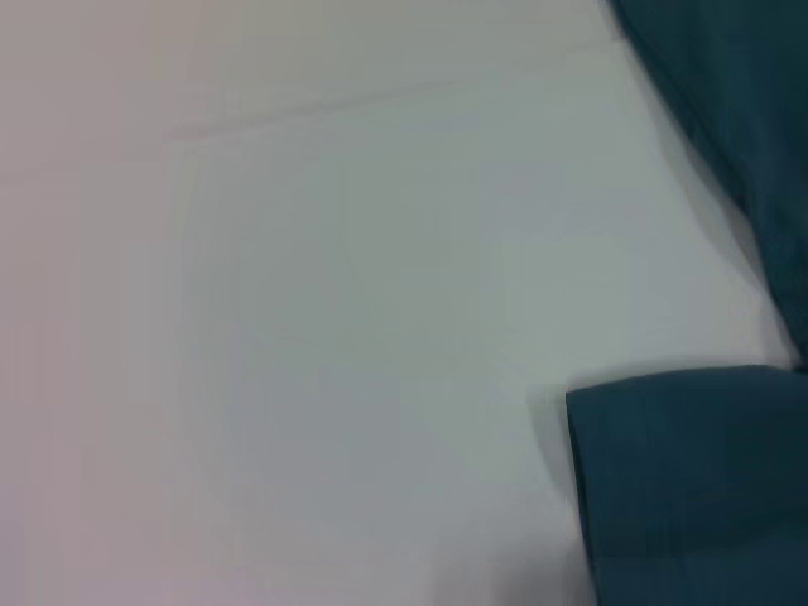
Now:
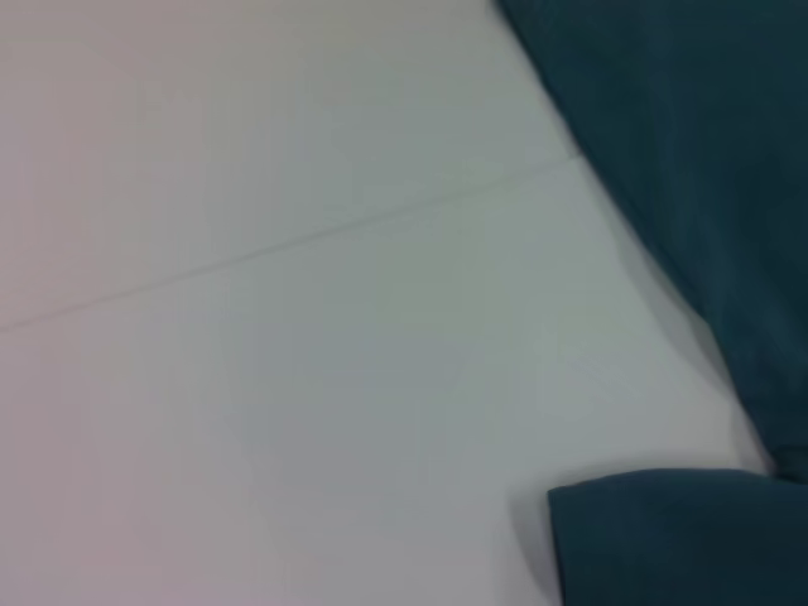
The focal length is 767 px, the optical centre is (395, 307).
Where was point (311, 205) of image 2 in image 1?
[333, 70]
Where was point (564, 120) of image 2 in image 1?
[609, 1]
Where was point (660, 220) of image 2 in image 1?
[704, 110]
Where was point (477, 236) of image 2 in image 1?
[510, 115]
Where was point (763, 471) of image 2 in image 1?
[786, 365]
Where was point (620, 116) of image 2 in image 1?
[669, 1]
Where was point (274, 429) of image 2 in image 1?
[288, 295]
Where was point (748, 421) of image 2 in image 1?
[778, 315]
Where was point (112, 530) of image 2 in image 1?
[117, 383]
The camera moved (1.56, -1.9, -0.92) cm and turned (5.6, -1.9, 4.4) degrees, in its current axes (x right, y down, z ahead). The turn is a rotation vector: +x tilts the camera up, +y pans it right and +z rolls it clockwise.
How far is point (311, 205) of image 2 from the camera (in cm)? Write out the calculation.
In image 1: (333, 70)
Lens distortion: small
Without the rotation = (333, 70) rotated by (-5.6, 1.9, -4.4) degrees = (345, 155)
Shift in y = 155 - 205 = -50 px
Pixels from centre = 155 - 307 = -152 px
Depth = (focal length × move down - pixels from centre × move ahead) / shift = (767 × (-1.9) - (-152) × (-0.92)) / (-50) = (-1457.3 - 139.84) / (-50) = -1597.14 / (-50) = 31.9 cm
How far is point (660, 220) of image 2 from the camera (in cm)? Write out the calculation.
In image 1: (704, 110)
Lens distortion: small
Without the rotation = (704, 110) rotated by (-5.6, 1.9, -4.4) degrees = (714, 162)
Shift in y = 162 - 220 = -58 px
Pixels from centre = 162 - 307 = -145 px
Depth = (focal length × move down - pixels from centre × move ahead) / shift = (767 × (-1.9) - (-145) × (-0.92)) / (-58) = (-1457.3 - 133.4) / (-58) = -1590.7 / (-58) = 27.4 cm
